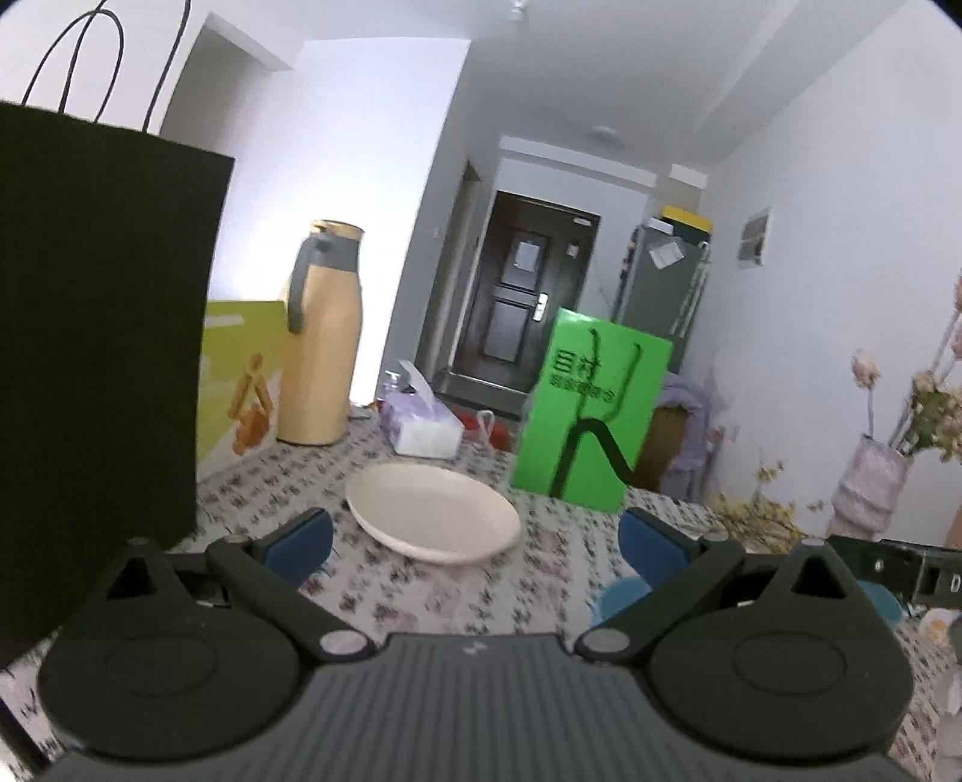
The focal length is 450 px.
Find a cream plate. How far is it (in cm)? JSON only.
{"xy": [433, 512], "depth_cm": 55.5}
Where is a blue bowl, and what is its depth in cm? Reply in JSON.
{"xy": [620, 596], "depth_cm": 35.1}
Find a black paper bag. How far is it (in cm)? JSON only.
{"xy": [97, 361], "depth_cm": 21.6}
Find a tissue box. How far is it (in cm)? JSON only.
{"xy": [421, 421], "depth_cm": 69.7}
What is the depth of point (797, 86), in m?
1.52
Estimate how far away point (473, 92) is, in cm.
297.7
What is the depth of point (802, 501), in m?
1.29
